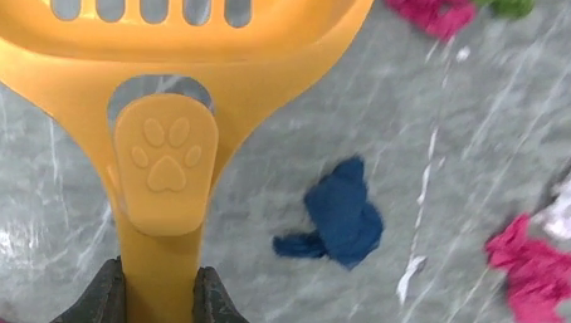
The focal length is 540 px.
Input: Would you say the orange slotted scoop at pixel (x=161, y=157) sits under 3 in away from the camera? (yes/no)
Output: no
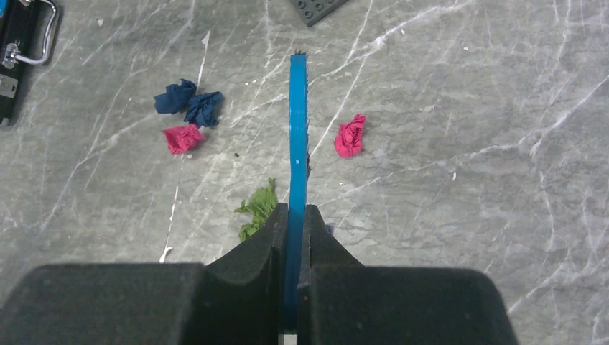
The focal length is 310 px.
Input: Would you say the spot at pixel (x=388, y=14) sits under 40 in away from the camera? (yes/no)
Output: yes
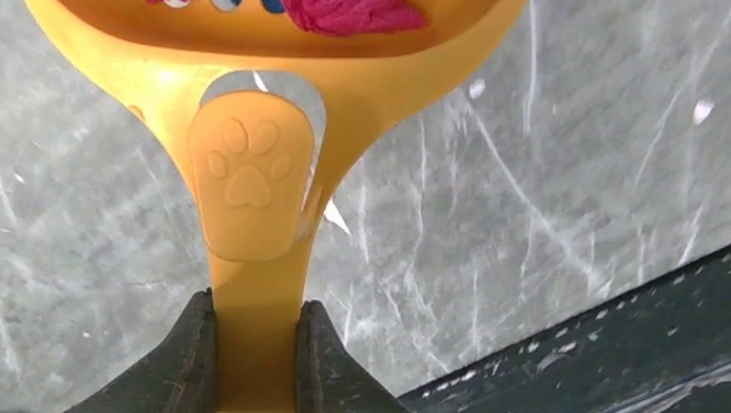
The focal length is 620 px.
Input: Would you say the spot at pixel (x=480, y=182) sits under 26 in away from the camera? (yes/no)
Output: yes
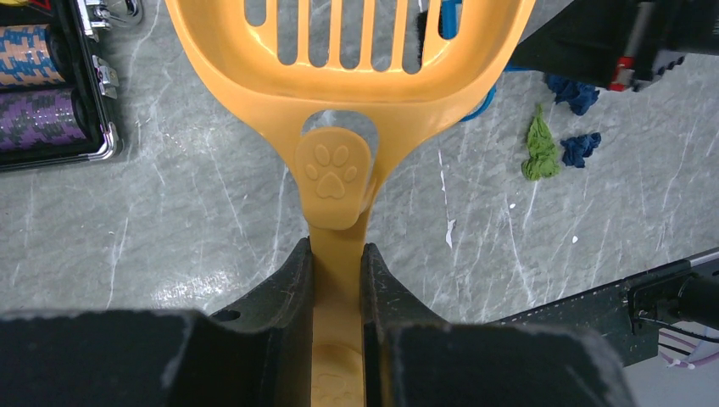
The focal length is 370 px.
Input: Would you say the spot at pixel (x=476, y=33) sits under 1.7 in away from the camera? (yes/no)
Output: no
